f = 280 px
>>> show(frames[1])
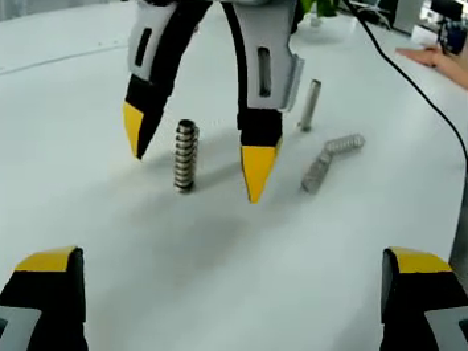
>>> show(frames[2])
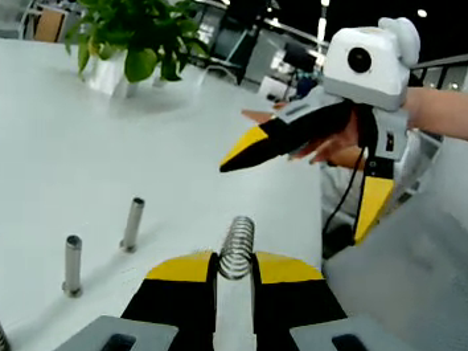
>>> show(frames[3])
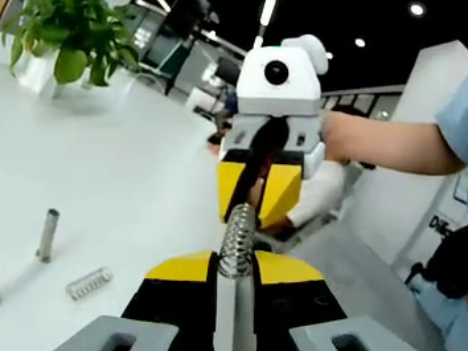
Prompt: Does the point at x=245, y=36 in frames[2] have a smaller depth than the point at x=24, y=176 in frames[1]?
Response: No

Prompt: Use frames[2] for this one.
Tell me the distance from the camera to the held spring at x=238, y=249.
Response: About 12.9cm

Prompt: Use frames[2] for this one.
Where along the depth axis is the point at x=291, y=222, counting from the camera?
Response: About 43.4cm

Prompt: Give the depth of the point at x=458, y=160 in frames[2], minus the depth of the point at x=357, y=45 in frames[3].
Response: -239.2cm

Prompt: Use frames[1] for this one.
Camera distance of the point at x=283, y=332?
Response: About 13.8cm

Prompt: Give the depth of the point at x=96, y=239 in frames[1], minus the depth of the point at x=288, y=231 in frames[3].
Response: -84.5cm

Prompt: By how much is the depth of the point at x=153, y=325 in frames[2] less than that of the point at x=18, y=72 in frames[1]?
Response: 26.2cm

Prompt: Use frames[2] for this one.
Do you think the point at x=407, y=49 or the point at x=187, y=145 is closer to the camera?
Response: The point at x=407, y=49

